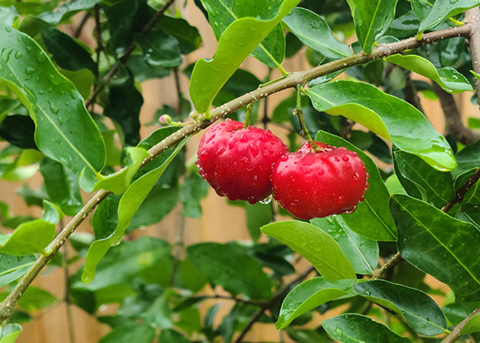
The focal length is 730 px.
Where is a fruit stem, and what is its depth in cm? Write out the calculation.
Position in the image: (302, 120)
Edge pixels: (296, 84), (315, 151)
Span in the image = √((315 - 296)² + (151 - 84)²) = 70 px
Actual span ≈ 1.6 cm
Distance from the camera = focal length × actual span / span in the image = 730 × 1.6 / 70 = 16.7 cm
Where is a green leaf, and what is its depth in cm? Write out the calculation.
Position in the image: (384, 118)
Edge pixels: (318, 85), (455, 162)
Span in the image = √((455 - 318)² + (162 - 85)²) = 157 px
Actual span ≈ 3.3 cm
Distance from the camera = focal length × actual span / span in the image = 730 × 3.3 / 157 = 15.3 cm
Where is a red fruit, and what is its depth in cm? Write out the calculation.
Position in the image: (319, 181)
Edge pixels: (271, 184), (367, 177)
Span in the image = √((367 - 271)² + (184 - 177)²) = 96 px
Actual span ≈ 2.3 cm
Distance from the camera = focal length × actual span / span in the image = 730 × 2.3 / 96 = 17.5 cm
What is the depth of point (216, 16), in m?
0.173
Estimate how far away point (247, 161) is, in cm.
17.7
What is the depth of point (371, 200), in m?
0.192
